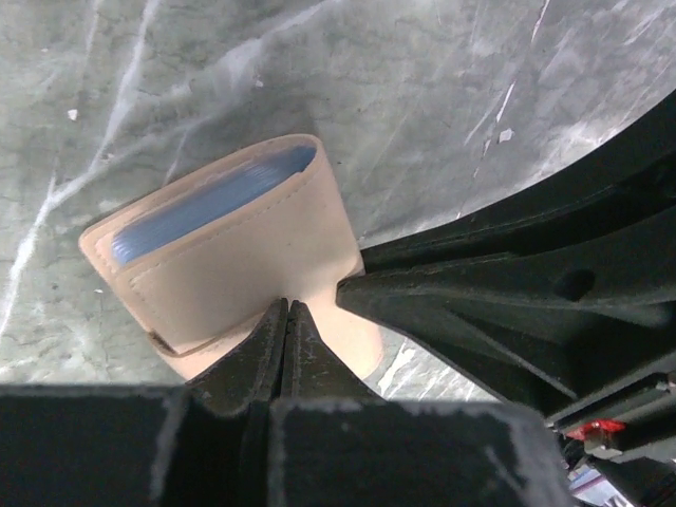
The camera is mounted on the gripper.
pixel column 481, row 267 depth from viewpoint (inches) = 5.2
measured depth of pixel column 644, row 68 (inches) = 8.7
depth at pixel column 509, row 220 (inches) = 5.3
closest between pixel column 304, row 339 and pixel column 175, row 374 = pixel column 304, row 339
